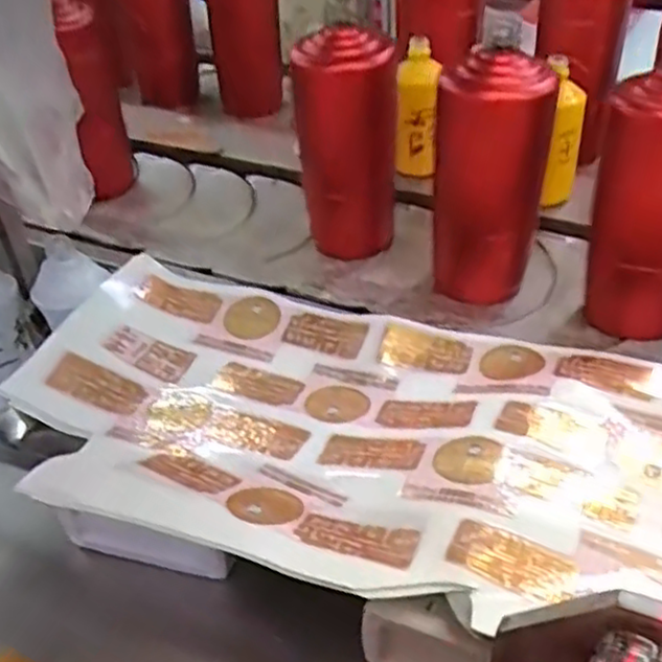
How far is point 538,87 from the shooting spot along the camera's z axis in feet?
1.718

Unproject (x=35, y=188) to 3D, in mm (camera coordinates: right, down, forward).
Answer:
(-171, -81, 458)

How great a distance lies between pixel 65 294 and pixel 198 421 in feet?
0.474

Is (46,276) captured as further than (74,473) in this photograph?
Yes

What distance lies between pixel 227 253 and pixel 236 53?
0.336m

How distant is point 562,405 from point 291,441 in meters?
0.160

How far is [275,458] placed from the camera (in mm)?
433

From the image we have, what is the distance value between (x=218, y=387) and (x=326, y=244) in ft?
0.708

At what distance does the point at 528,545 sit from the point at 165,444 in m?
0.216

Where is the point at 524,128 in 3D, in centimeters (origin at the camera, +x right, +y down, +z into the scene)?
(13.1, -13.5, 52.6)

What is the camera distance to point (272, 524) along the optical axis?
36.9 cm

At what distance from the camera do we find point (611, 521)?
14.36 inches

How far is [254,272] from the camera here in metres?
0.645

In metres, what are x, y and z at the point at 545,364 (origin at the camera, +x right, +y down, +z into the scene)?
(0.134, 0.021, 0.466)

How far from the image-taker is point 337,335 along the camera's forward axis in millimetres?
513

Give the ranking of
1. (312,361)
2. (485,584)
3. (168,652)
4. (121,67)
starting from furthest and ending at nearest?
(121,67), (312,361), (168,652), (485,584)

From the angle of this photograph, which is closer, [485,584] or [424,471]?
[485,584]

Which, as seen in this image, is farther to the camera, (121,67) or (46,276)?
(121,67)

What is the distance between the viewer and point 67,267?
0.527 m

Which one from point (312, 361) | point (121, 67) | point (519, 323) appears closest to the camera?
point (312, 361)

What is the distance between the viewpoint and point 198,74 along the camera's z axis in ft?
3.208

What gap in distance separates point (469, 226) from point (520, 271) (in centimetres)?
6.5

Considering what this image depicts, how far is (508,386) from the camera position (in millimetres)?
455
